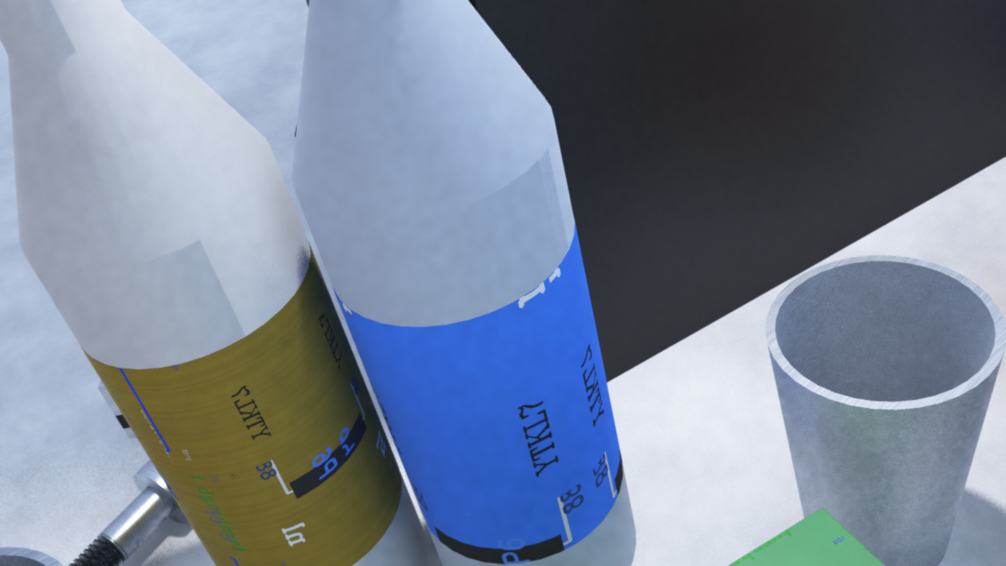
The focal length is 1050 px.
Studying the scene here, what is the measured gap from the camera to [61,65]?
0.871ft

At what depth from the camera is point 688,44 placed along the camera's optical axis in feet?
1.319

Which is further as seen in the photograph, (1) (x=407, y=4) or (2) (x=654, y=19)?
(2) (x=654, y=19)

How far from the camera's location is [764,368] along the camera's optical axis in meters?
0.460

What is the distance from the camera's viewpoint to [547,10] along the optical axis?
36.4 centimetres

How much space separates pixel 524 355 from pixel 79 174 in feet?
0.426

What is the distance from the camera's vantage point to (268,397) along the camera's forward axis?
0.319 meters

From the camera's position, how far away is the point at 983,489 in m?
0.391

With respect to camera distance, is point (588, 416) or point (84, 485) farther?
point (84, 485)

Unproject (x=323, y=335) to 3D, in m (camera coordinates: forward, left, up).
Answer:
(0.333, 0.057, -0.017)

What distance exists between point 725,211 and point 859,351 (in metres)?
0.108

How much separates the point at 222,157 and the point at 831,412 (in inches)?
7.45

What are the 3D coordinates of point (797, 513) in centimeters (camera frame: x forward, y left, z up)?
(39.9, -11.1, -8.7)

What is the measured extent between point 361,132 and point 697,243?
228 mm

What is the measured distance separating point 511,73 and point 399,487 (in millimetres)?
178

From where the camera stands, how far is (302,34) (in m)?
0.841

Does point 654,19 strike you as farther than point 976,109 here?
No

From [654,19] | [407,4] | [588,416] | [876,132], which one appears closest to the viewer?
[407,4]

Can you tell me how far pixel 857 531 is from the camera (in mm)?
347

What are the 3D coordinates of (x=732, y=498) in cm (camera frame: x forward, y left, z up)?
(41.0, -8.9, -8.4)

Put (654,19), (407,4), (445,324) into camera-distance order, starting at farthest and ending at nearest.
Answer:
(654,19), (445,324), (407,4)

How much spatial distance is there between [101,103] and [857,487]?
248 mm

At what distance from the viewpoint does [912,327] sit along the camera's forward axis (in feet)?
1.165
